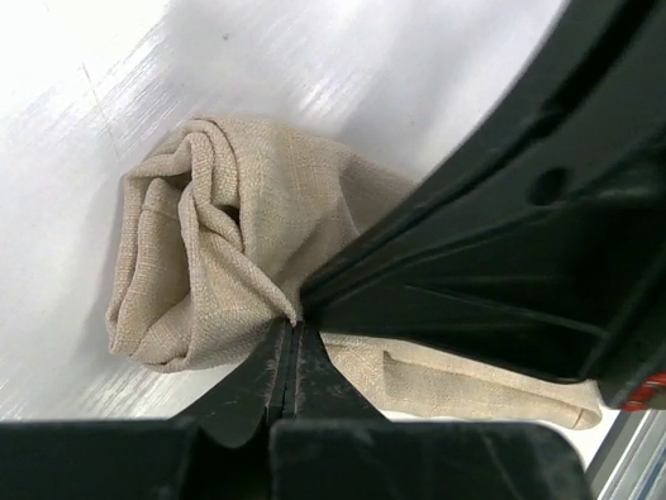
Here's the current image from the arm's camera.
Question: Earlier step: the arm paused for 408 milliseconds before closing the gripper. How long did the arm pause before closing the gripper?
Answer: 408 milliseconds

Question: Between point (605, 4) and the white table @ (20, 215), what's the distance in millimeters? A rough figure will do. Leave out the unit.
Answer: 149

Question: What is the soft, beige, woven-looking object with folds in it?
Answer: It is a piece of cloth, bunched up and folded.

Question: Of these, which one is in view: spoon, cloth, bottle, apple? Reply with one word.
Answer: Cloth

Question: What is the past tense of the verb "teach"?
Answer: Taught

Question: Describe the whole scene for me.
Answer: A crumpled and folded beige fabric lies on a shiny white surface. Black gripper parts reach in from the right and the bottom, with their tips meeting at the fabric. A bit of red and a metallic edge show near the lower right.

Question: Does the white table @ (20, 215) lie beyond 100 millimetres of the camera? (yes/no)
Answer: yes

